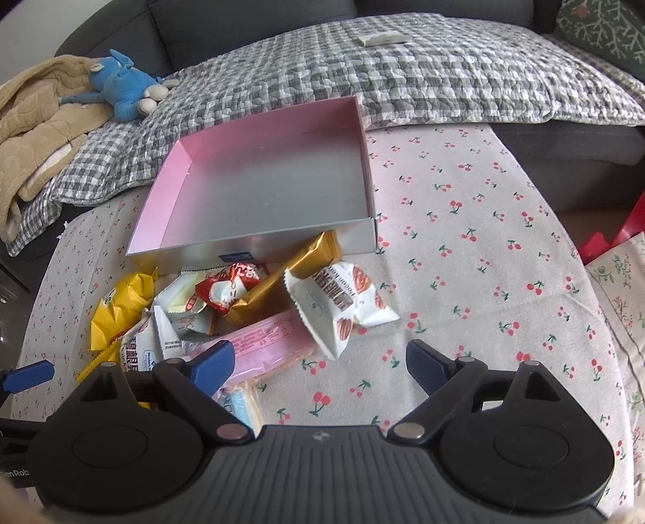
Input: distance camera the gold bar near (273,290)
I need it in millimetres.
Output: 218 mm
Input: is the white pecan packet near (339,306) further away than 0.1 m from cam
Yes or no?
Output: yes
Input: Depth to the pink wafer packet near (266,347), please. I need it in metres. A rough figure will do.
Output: 0.19 m
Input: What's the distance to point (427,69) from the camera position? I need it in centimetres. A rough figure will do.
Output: 32 cm
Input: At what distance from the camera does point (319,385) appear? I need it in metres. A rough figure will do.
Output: 0.20 m
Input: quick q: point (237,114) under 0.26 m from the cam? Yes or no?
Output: no
